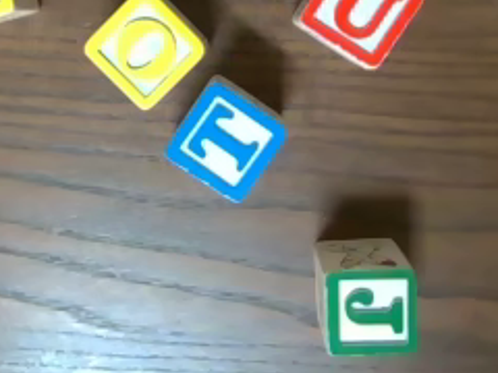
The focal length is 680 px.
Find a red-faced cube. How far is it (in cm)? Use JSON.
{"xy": [360, 9], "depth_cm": 21.3}
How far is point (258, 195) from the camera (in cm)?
25.2
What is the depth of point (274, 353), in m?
0.258
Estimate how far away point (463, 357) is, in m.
0.255
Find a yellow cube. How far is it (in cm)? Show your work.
Location: (148, 46)
Edge pixels: (113, 81), (179, 15)
Span in pixels = √((179 - 113)² + (81 - 15)²) = 93 px
Real span ≈ 3.0 cm
Depth = focal length · real span / span in pixels = 680 · 3.0 / 93 = 21.9 cm
